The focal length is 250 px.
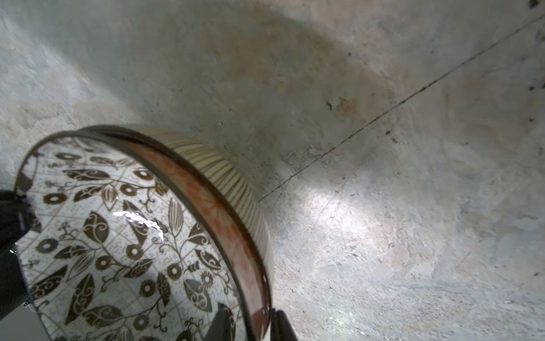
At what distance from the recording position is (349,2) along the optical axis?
10.2 cm

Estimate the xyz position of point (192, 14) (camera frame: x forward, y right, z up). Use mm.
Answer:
(118, -38, 68)

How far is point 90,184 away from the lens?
10.8 centimetres

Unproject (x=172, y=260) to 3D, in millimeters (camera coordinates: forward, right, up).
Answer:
(133, -55, -46)

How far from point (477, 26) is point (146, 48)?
14.1 cm

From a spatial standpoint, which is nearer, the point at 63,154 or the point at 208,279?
the point at 63,154

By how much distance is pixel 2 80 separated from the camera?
0.546 ft

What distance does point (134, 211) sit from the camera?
12.6 centimetres

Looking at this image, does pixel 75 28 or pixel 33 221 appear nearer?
pixel 33 221

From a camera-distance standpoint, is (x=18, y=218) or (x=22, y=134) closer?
(x=18, y=218)

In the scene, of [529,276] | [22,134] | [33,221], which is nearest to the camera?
[33,221]

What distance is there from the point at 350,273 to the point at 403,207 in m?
0.047

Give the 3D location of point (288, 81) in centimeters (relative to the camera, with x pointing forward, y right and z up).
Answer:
(11.7, 0.7, 3.7)

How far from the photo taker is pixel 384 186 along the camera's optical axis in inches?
4.85

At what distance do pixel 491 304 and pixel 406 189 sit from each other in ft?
0.226

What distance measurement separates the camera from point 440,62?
0.333ft

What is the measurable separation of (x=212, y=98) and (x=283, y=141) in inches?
1.64

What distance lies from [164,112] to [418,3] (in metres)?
0.123

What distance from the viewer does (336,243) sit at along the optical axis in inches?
5.55

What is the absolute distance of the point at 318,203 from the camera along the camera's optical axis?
135mm

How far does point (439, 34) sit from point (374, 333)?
0.488 ft

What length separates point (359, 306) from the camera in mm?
152

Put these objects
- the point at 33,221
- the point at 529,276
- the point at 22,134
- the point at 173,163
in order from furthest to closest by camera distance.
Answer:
the point at 22,134 > the point at 529,276 > the point at 33,221 > the point at 173,163
